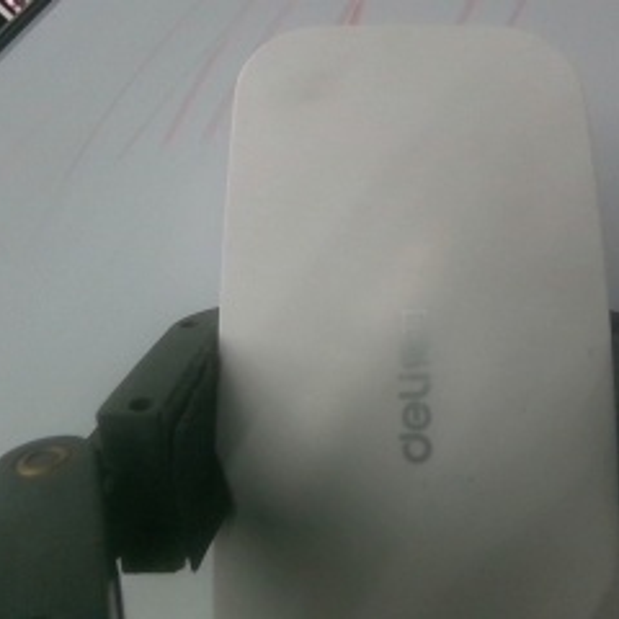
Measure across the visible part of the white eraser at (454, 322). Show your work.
Real size ≈ 6.0 cm
Edges: (220, 322), (607, 322)
Size in the image = 607 − 220 = 387 px
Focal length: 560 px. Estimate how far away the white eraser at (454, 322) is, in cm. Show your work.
Distance = focal length × real size / size in the image = 560 × 6.0 / 387 = 8.7 cm
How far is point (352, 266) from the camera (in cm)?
8.8
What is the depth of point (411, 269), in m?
0.088
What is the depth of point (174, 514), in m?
0.072
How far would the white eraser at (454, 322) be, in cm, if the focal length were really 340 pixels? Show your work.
Distance = focal length × real size / size in the image = 340 × 6.0 / 387 = 5.3 cm
